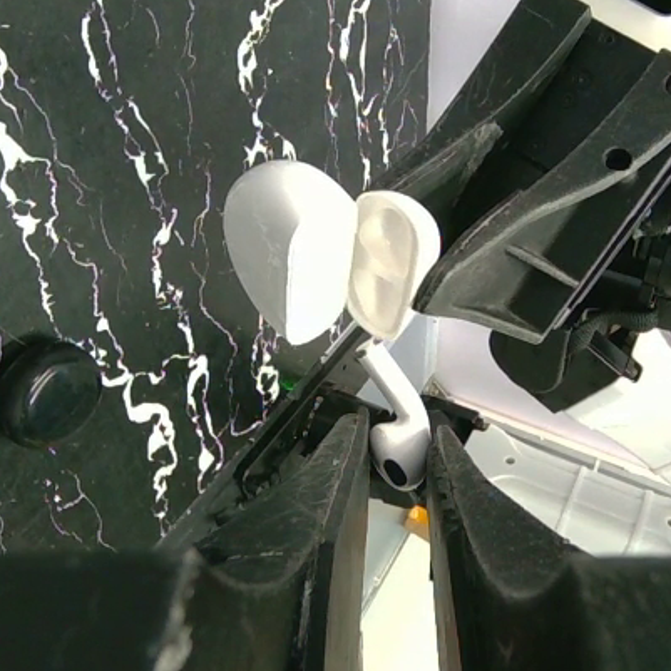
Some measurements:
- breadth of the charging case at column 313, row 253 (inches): 2.0
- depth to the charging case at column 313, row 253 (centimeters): 15.0
